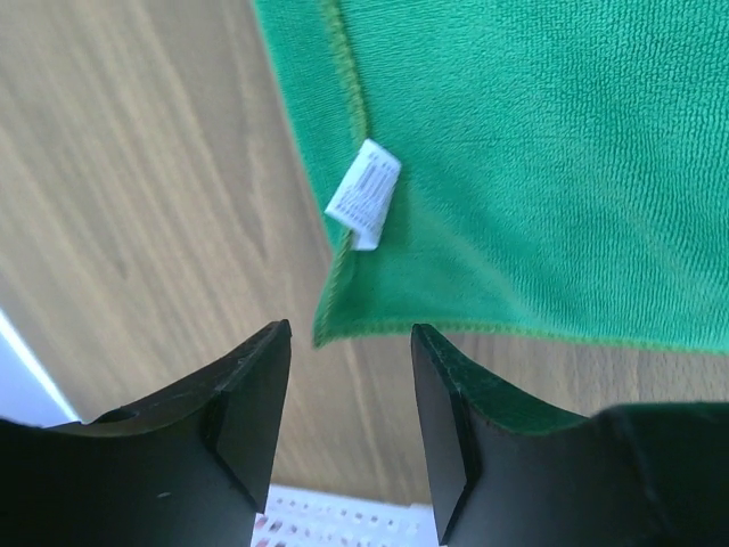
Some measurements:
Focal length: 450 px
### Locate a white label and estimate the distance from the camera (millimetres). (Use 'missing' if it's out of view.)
(x=365, y=194), 134 mm

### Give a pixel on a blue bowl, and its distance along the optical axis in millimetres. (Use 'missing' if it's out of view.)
missing

